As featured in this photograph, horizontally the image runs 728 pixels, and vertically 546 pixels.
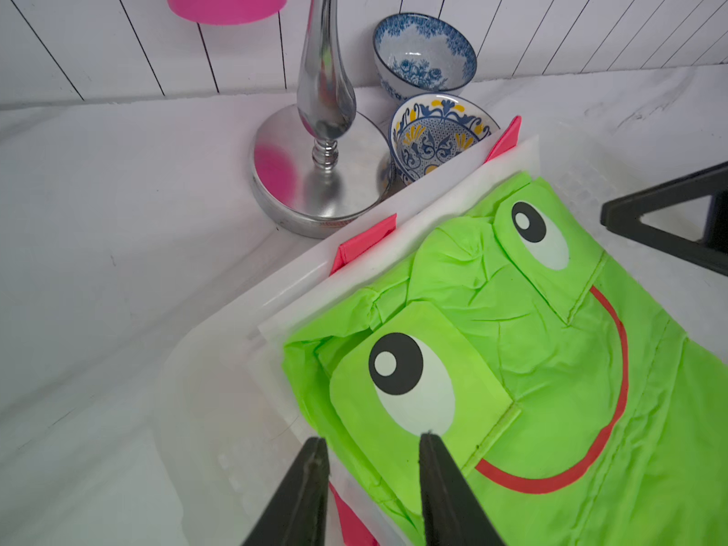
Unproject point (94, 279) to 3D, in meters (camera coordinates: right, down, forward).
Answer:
(-0.218, 0.005, 0.244)

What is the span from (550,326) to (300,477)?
0.590 feet

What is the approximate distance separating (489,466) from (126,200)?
1.118 feet

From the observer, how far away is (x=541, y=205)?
22.6 centimetres

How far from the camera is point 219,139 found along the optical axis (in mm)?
318

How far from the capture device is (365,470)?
0.455 feet

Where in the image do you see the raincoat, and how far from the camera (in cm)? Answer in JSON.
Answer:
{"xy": [552, 355], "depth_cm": 18.9}

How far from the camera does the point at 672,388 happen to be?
0.198 meters

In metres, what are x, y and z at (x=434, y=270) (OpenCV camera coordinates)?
(0.043, -0.001, 0.185)

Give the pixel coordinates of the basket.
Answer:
[183,378]

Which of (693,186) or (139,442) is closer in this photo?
(693,186)

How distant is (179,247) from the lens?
267mm

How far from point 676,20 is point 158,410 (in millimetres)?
809

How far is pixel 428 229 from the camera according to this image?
0.202m

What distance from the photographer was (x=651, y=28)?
466mm

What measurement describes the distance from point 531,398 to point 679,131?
55.4 centimetres

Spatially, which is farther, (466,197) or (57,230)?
(57,230)

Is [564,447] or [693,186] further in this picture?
[564,447]

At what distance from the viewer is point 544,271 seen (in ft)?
0.674
